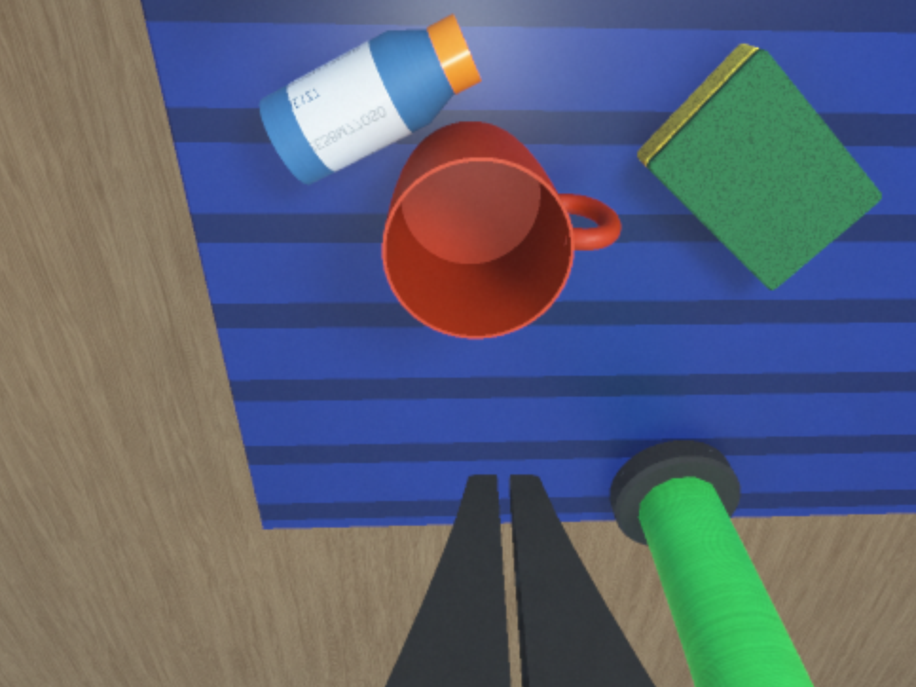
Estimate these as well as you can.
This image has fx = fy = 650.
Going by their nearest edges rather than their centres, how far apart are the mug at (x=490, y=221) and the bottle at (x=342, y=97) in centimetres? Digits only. 0.6
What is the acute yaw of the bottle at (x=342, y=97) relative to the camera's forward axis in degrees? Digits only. 67
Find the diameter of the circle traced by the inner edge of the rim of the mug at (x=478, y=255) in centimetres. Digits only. 8.0
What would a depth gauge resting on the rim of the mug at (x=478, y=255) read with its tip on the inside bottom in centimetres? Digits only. 7.5
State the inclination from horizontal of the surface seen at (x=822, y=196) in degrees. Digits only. 0
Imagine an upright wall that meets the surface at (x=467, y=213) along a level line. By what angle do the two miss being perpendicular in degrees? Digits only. 0
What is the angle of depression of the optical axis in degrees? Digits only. 59
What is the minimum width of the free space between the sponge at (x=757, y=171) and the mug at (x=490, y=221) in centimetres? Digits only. 2.7
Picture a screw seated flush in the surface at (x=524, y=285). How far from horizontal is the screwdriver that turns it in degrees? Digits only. 2
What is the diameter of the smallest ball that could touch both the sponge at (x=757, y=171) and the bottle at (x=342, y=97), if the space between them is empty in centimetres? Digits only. 9.1
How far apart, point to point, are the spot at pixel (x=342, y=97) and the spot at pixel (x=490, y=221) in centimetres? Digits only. 10.1
